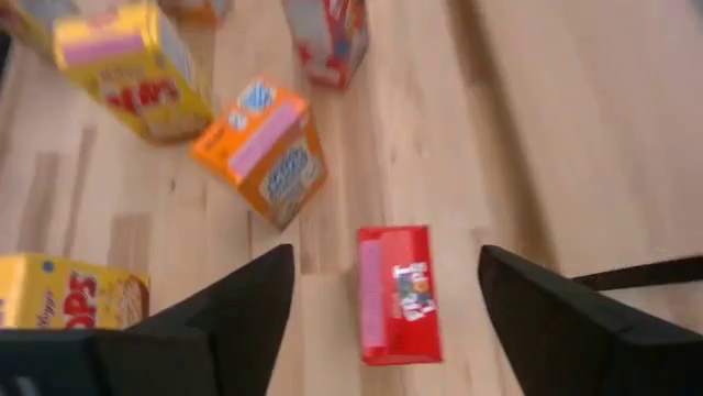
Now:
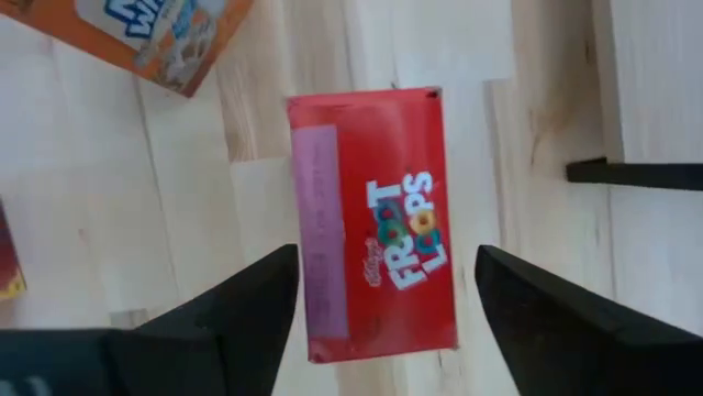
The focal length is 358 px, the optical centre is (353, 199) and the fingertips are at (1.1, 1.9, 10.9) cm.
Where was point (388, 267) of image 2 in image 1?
[404, 308]
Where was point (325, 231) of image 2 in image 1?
[373, 289]
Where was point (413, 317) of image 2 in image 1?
[417, 338]
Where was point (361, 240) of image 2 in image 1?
[391, 294]
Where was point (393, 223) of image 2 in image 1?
[406, 286]
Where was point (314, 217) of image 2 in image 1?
[367, 282]
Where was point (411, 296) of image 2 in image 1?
[416, 325]
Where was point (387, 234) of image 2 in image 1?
[403, 291]
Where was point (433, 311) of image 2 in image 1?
[428, 336]
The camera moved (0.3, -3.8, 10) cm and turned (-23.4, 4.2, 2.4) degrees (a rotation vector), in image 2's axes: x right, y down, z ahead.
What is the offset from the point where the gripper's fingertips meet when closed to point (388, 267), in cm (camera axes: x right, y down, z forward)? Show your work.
In image 1: (404, 308)
Lens distortion: small
Without the rotation = (404, 308) rotated by (23.4, -4.2, -2.4) degrees = (377, 157)
Shift in y = 157 - 267 = -110 px
Pixels from centre = 157 - 199 = -42 px
Depth = (focal length · move down - pixels from centre · move ahead) / shift = (358 · (-3.8) - (-42) · 10) / (-110) = (-1360.4 - (-420)) / (-110) = -940.4 / (-110) = 8.5 cm
Right of the camera = (x - centre x) · depth / focal length = (388 - 353) · 8.5 / 358 = 0.8 cm
Down from the camera = (y - centre y) · depth / focal length = (267 - 199) · 8.5 / 358 = 1.6 cm
Offset = (right, down, depth) - fingertips = (0.8, 1.6, 8.5) - (1.1, 1.9, 10.9) = (-0.3, -0.3, -2.4) cm
Is that point where the fingertips would close? maybe
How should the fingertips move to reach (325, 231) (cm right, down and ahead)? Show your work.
In image 1: (373, 289)
Lens distortion: small
Without the rotation = (373, 289) rotated by (23.4, -4.2, -2.4) degrees = (347, 140)
Shift in y = 140 - 231 = -91 px
Pixels from centre = 140 - 199 = -59 px
Depth = (focal length · move down - pixels from centre · move ahead) / shift = (358 · (-3.8) - (-59) · 10) / (-91) = (-1360.4 - (-590)) / (-91) = -770.4 / (-91) = 8.5 cm
Right of the camera = (x - centre x) · depth / focal length = (325 - 353) · 8.5 / 358 = -0.7 cm
Down from the camera = (y - centre y) · depth / focal length = (231 - 199) · 8.5 / 358 = 0.8 cm
Offset = (right, down, depth) - fingertips = (-0.7, 0.8, 8.5) - (1.1, 1.9, 10.9) = (-1.8, -1.1, -2.4) cm
Is that point where the fingertips would close? no
